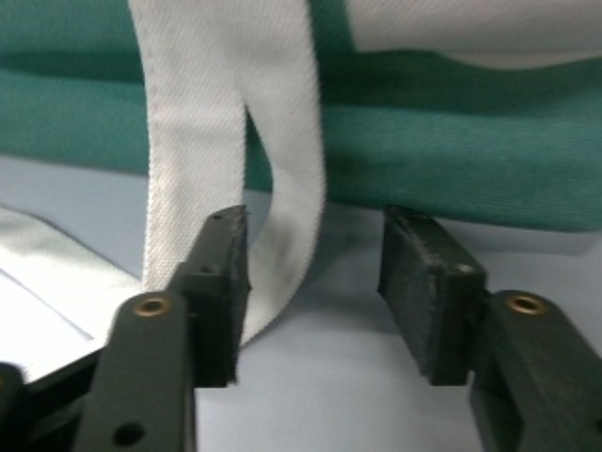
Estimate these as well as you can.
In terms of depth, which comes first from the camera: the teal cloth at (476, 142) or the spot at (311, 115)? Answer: It's the spot at (311, 115).
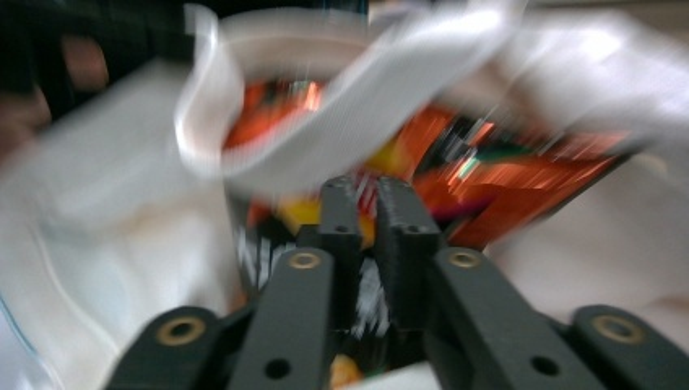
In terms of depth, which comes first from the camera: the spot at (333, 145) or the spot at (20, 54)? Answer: It's the spot at (333, 145).
